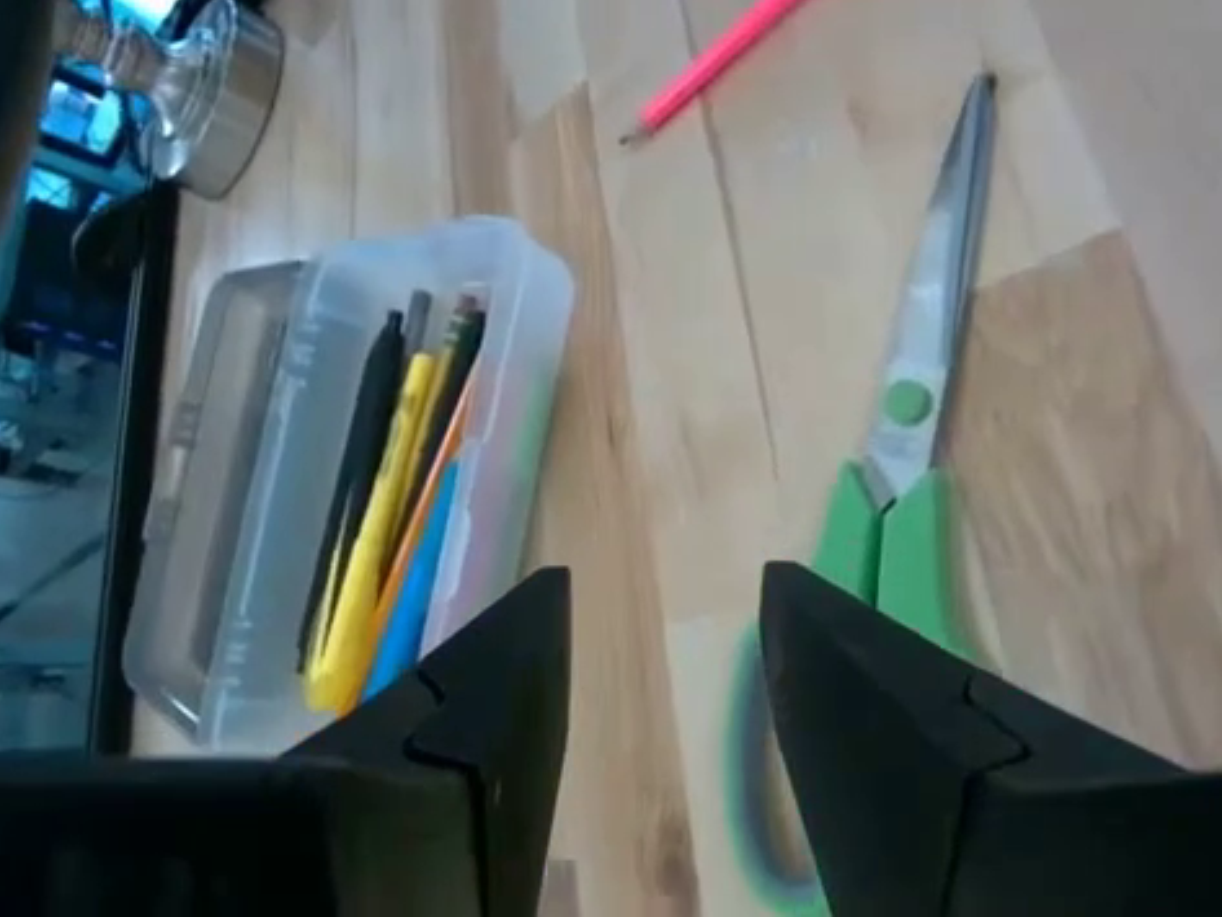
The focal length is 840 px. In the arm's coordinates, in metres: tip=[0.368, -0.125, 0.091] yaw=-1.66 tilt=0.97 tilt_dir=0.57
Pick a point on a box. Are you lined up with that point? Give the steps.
Box: pixel (236, 628)
Going straight down, the gripper lands at: (953, 671)
Error right in the picture ≈ -0.269 m
Error up in the picture ≈ 0.035 m
Picture right, in the arm's axes = (cos(yaw), sin(yaw)) = (cos(-1.66), sin(-1.66)) = (-0.089, -0.996)
Picture up, in the arm's axes = (-sin(yaw), cos(yaw)) = (0.996, -0.089)
Move = error right · picture right + error up · picture up = -0.269 · (-0.089, -0.996) + 0.035 · (0.996, -0.089) = (0.059, 0.265) m
Target = tip + move = (0.368, -0.125) + (0.059, 0.265) = (0.427, 0.140) m
Distance to move = √(0.059² + 0.265²) = 0.271 m
Lined up (within 0.02 m)? 0.271 ≥ 0.02, so no
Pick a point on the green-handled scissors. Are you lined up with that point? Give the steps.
Green-handled scissors: pixel (884, 559)
Going straight down, the gripper lands at: (953, 671)
Error right in the picture ≈ -0.008 m
Error up in the picture ≈ 0.024 m
Picture right, in the arm's axes = (cos(yaw), sin(yaw)) = (cos(-1.66), sin(-1.66)) = (-0.089, -0.996)
Picture up, in the arm's axes = (-sin(yaw), cos(yaw)) = (0.996, -0.089)
Move = error right · picture right + error up · picture up = -0.008 · (-0.089, -0.996) + 0.024 · (0.996, -0.089) = (0.025, 0.006) m
Target = tip + move = (0.368, -0.125) + (0.025, 0.006) = (0.393, -0.119) m
Distance to move = √(0.025² + 0.006²) = 0.026 m
Lined up (within 0.02 m)? 0.026 ≥ 0.02, so no
